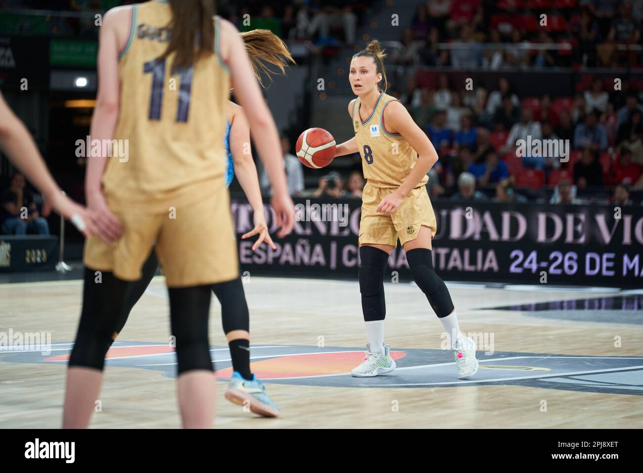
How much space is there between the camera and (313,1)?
21.0 m

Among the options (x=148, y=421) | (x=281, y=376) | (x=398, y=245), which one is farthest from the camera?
(x=398, y=245)

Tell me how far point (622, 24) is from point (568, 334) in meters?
11.1

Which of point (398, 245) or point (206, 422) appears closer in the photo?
point (206, 422)

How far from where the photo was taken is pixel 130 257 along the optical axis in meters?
3.24

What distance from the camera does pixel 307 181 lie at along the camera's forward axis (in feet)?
60.4

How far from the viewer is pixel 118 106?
3326mm

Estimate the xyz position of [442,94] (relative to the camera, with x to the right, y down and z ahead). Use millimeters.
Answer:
(2236, -2618, 17859)

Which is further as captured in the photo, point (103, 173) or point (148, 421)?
point (148, 421)

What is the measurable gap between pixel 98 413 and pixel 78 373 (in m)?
1.66

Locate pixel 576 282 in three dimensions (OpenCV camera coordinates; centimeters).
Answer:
(354, 64, 1348)

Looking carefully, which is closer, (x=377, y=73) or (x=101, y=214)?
(x=101, y=214)

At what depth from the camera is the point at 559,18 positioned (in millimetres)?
19312

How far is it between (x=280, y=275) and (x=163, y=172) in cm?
1179

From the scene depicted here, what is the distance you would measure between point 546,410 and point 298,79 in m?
14.2

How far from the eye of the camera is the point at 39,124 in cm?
1814

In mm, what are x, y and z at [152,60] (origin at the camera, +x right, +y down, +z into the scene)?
(-571, -596, 3277)

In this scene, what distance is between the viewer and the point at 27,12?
16594 millimetres

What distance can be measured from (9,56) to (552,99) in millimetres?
9700

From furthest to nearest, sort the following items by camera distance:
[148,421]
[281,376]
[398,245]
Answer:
[398,245] → [281,376] → [148,421]

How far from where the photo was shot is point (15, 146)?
3102 mm

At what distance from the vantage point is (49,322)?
9.05 m

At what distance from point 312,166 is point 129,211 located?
371 centimetres
